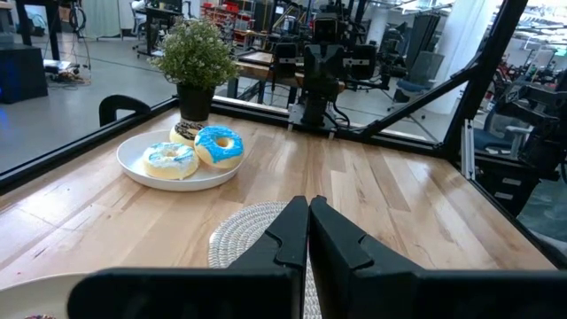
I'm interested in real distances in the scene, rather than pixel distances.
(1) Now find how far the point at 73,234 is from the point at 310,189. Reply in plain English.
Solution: That's roughly 31.7 cm.
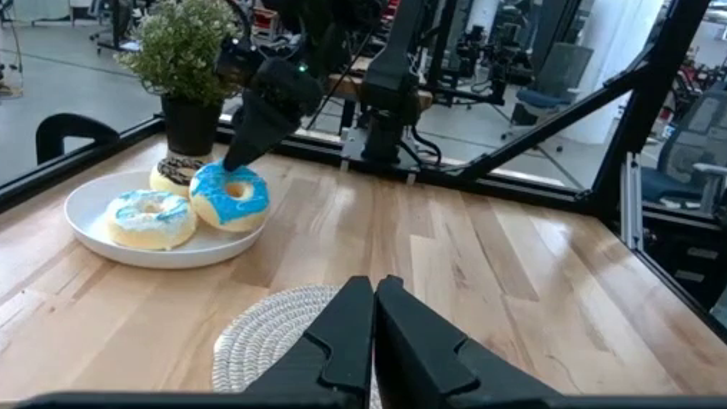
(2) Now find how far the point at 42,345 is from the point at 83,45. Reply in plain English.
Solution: That's roughly 486.0 cm.
